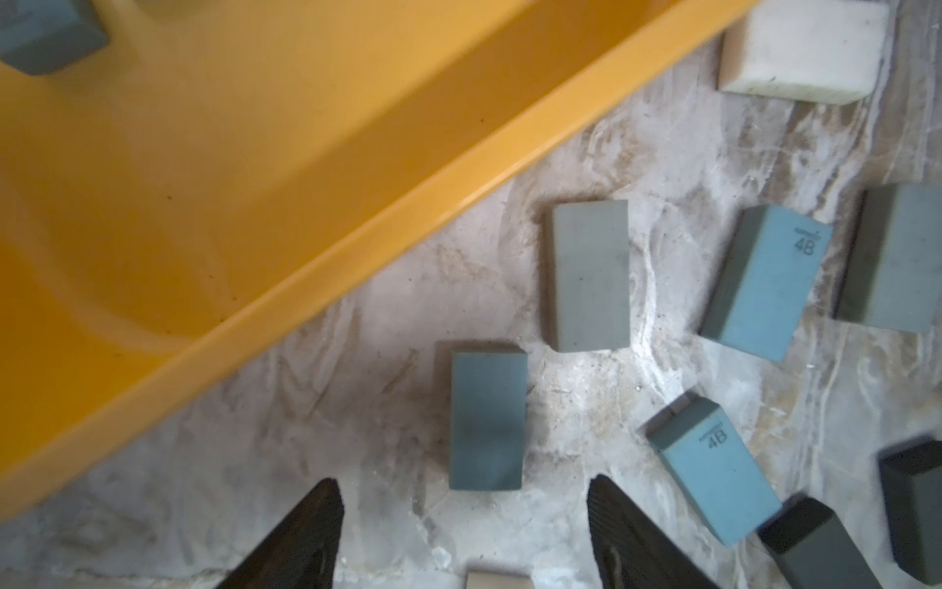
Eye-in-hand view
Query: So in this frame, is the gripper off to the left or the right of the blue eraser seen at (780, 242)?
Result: Left.
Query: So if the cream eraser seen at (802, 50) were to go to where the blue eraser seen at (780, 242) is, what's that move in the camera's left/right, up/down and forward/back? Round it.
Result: Left 0 inches, down 2 inches, forward 0 inches.
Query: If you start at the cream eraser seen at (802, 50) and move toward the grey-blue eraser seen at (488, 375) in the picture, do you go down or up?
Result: Down.
